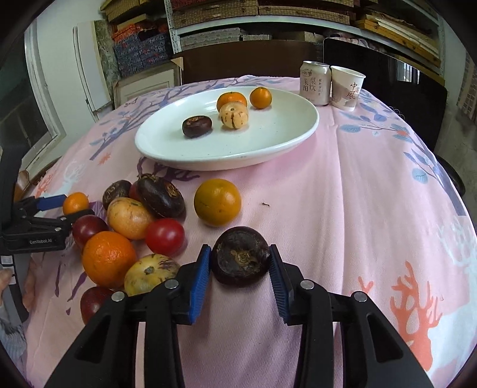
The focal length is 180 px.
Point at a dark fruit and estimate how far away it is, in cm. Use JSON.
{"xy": [241, 252], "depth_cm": 10.8}
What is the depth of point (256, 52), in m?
0.807
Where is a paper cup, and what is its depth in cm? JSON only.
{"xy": [346, 81], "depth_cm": 24.2}
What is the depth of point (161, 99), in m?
0.432
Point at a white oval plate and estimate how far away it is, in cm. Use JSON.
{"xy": [275, 129], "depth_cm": 23.3}
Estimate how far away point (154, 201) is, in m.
0.132
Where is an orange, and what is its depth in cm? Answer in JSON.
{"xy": [108, 256], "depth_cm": 9.9}
